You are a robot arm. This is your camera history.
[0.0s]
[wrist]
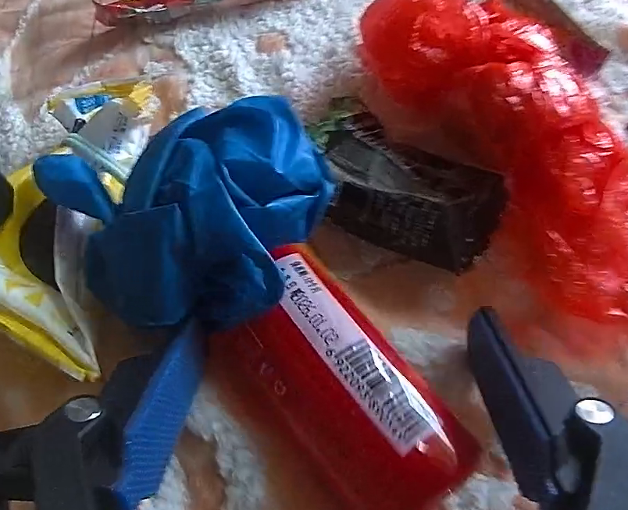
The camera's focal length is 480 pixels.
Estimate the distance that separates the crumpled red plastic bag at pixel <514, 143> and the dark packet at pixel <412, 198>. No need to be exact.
About 4 cm.
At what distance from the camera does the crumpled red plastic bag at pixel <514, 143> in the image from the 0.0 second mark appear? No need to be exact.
About 13 cm.
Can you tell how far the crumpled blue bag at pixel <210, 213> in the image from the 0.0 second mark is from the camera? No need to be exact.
About 10 cm.
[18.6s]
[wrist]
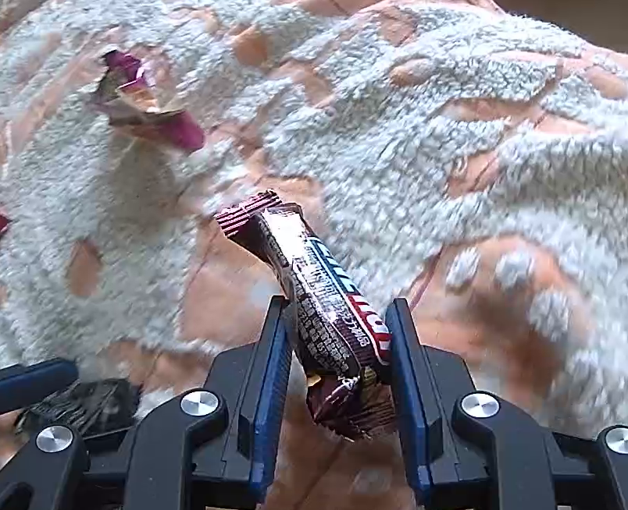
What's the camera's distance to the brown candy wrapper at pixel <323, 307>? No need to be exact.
About 11 cm.
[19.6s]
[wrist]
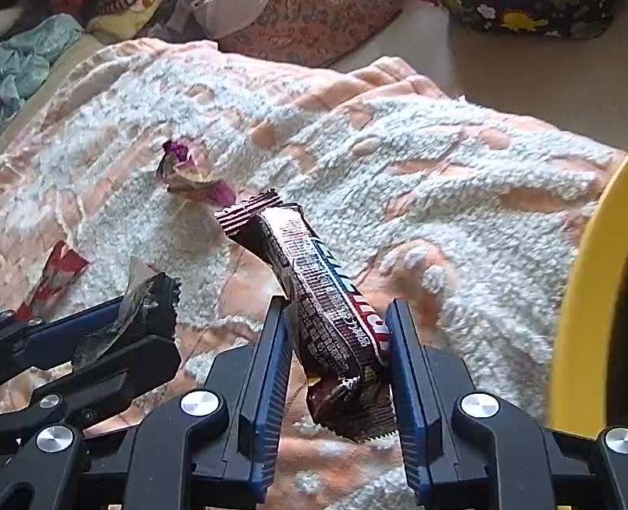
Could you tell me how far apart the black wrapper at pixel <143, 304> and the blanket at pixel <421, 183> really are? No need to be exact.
About 15 cm.
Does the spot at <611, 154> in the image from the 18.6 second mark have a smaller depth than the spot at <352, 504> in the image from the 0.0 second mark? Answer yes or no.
No.
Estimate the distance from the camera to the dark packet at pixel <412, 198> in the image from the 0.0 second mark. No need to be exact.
About 13 cm.
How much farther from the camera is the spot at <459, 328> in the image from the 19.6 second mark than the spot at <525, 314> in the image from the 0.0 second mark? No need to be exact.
5 cm.
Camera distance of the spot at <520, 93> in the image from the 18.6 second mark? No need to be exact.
About 15 cm.
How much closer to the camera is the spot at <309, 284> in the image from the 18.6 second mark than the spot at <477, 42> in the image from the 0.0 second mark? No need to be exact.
3 cm.
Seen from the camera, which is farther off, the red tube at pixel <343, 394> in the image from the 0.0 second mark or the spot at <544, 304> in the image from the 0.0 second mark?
The spot at <544, 304> in the image from the 0.0 second mark.
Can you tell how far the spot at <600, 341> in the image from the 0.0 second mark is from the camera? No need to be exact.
About 12 cm.
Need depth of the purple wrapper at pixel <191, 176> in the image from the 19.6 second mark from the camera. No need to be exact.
About 30 cm.
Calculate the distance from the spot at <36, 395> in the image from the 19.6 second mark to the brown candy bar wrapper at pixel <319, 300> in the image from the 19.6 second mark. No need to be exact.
About 10 cm.
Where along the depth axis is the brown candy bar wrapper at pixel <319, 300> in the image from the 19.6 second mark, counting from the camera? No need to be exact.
About 11 cm.
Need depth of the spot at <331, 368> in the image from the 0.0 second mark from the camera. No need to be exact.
About 10 cm.
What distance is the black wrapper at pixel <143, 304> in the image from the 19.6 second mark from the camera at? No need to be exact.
About 17 cm.
